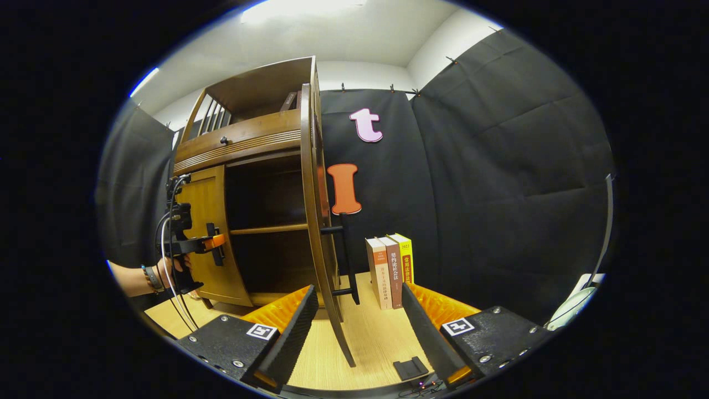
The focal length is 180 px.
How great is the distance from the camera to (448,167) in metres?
0.97

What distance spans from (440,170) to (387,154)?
1.206 feet

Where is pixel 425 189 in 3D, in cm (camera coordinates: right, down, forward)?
(46.0, -10.7, 109.2)

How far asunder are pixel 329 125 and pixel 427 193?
0.83m

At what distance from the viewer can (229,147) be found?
1.476 feet

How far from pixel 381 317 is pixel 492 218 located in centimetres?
73.5

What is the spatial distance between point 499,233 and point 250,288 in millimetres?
1142

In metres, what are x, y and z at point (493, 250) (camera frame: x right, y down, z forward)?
(0.715, 0.274, 0.687)

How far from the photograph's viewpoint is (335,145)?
106.4 centimetres

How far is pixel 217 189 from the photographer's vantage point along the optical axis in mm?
441

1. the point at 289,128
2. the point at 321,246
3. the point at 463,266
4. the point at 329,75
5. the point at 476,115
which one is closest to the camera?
the point at 321,246

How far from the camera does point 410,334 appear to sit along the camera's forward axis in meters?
0.37

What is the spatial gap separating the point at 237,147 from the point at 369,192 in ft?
2.58

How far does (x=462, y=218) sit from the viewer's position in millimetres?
894

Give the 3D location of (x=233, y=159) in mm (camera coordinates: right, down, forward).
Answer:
(-388, -160, 450)

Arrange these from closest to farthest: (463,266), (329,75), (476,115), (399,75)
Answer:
(476,115)
(463,266)
(329,75)
(399,75)

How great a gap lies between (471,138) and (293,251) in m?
1.17

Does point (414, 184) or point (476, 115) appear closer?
point (476, 115)

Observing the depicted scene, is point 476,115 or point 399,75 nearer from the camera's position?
point 476,115

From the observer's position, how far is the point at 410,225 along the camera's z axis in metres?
1.08

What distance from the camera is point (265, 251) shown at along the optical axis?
31.93 inches

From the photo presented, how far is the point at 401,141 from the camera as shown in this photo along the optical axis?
1104 millimetres

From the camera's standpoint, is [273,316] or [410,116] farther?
[410,116]
